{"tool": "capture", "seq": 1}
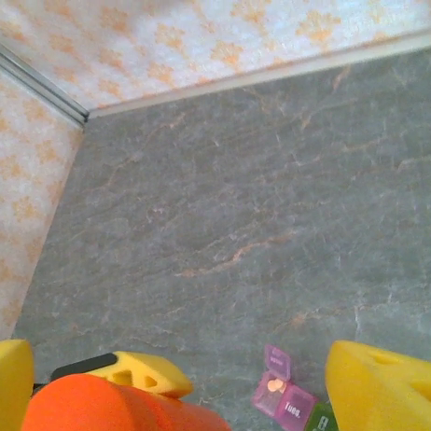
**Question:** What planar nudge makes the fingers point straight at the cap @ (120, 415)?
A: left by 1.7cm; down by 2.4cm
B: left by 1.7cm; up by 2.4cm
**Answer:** A

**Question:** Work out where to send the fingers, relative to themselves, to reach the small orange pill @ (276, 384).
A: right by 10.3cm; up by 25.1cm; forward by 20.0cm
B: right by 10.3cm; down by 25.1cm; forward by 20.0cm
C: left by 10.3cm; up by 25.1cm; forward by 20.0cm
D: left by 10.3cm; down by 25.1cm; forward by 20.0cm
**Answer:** B

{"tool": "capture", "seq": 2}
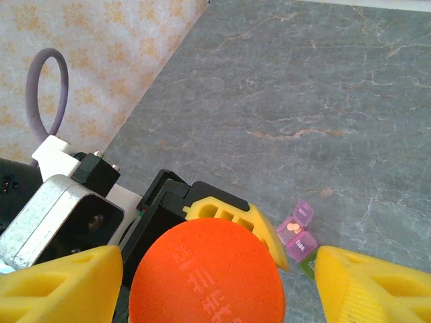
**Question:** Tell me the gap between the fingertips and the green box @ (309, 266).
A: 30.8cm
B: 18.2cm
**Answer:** A

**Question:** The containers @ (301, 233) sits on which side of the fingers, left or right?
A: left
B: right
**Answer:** B

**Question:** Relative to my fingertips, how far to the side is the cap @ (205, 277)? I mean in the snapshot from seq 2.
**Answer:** Left by 0.4cm.

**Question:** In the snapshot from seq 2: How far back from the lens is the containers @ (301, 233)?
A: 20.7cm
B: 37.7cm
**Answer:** B

